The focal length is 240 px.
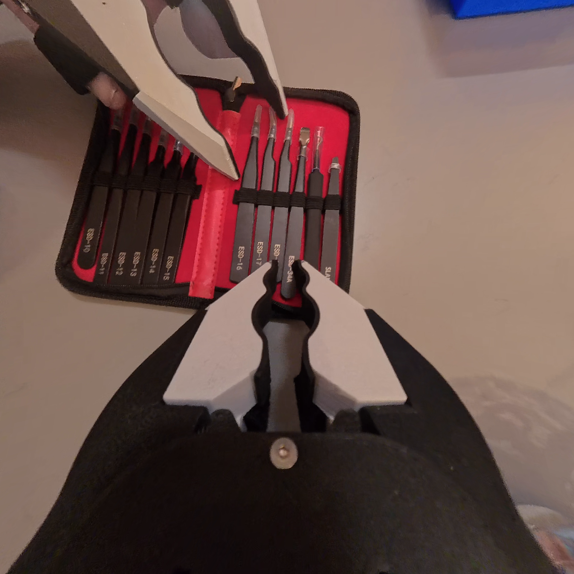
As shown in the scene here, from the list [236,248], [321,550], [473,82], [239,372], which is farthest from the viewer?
[473,82]

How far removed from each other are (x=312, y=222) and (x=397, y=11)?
0.660 feet

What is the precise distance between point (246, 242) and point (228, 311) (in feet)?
0.247

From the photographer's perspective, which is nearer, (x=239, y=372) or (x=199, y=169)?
(x=239, y=372)

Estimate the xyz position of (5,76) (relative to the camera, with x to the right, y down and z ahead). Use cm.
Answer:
(-21.2, -15.8, 18.1)

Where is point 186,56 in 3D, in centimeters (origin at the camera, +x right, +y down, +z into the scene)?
(-7.8, -17.9, 18.7)

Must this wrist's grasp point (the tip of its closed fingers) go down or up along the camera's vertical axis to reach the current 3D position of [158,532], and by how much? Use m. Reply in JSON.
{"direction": "down", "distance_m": 0.055}

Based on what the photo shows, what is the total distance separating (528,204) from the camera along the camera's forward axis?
17.3 cm

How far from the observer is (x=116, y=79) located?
0.107 metres

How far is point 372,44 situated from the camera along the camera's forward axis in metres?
0.192

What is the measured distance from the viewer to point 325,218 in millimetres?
158

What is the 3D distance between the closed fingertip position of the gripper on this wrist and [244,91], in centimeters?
13.3

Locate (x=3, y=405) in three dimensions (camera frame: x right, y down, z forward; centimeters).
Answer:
(-17.3, 7.2, 14.7)

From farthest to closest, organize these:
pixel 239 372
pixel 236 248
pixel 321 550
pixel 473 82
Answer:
pixel 473 82 → pixel 236 248 → pixel 239 372 → pixel 321 550

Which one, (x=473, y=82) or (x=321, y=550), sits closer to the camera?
(x=321, y=550)

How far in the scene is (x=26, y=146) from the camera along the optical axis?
173 millimetres

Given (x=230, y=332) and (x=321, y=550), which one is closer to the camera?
(x=321, y=550)

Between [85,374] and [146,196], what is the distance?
4.71 inches

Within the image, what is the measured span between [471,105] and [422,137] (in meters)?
0.049

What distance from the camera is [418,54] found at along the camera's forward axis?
191 millimetres

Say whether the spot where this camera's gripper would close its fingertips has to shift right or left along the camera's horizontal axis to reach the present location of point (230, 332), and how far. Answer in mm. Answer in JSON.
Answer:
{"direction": "left", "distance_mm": 20}

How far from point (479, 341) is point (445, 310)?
0.028m

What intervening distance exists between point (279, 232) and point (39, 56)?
0.233 metres

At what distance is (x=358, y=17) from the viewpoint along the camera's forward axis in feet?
0.641

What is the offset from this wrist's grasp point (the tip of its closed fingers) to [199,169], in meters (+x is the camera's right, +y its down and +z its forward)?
(-0.061, -0.066, 0.013)

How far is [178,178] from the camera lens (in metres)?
0.164

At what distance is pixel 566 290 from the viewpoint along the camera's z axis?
0.163 m
